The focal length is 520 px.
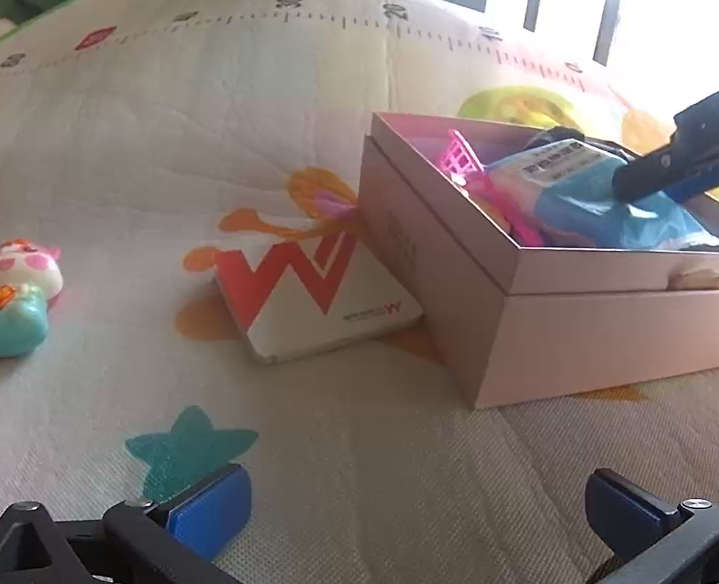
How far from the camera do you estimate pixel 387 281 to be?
252 mm

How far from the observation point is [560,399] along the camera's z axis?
19.8 cm

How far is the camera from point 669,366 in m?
0.210

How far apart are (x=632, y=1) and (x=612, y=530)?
9.468ft

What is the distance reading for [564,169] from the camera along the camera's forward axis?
0.251 metres

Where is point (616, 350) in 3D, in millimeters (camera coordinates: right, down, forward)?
(104, 22, 192)

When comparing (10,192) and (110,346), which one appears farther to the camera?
(10,192)

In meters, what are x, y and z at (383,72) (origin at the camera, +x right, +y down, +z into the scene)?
(0.016, -0.183, 0.406)

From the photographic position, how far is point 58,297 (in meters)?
0.237

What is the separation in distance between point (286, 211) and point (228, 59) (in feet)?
0.502

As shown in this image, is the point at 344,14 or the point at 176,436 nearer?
the point at 176,436

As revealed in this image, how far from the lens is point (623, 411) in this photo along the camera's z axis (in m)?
0.195

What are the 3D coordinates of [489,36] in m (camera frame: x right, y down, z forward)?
(0.121, -0.258, 0.465)

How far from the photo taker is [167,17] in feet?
1.447

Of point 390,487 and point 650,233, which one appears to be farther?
point 650,233

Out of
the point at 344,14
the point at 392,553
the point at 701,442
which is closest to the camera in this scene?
the point at 392,553

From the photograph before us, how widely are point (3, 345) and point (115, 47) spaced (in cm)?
32.6

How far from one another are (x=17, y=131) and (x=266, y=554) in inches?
14.39

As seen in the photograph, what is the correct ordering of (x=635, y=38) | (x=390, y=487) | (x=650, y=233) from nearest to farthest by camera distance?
(x=390, y=487), (x=650, y=233), (x=635, y=38)

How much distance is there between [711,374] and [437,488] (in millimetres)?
170

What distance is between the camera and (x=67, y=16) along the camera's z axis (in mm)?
481

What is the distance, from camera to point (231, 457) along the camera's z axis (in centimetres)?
16.4

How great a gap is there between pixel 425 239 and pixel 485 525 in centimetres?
12.6
